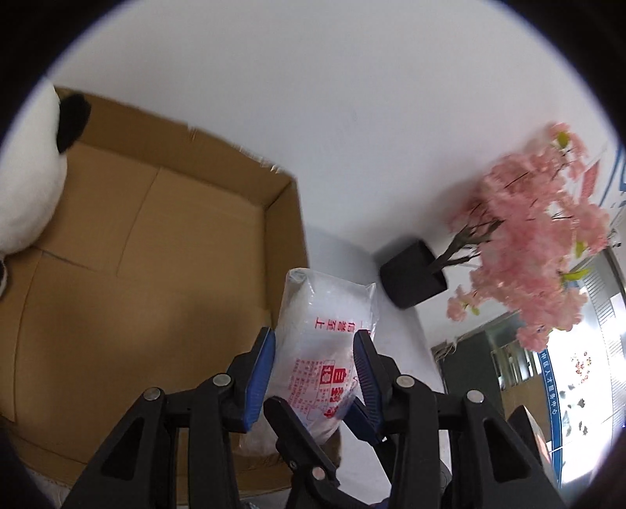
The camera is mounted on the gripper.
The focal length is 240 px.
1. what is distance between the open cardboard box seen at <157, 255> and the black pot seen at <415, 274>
Approximately 45.5 cm.
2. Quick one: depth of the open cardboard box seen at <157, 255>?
Approximately 20.7 cm.
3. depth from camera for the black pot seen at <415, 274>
Approximately 47.0 cm.
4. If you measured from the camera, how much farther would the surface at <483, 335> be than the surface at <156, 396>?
Approximately 173.0 cm.
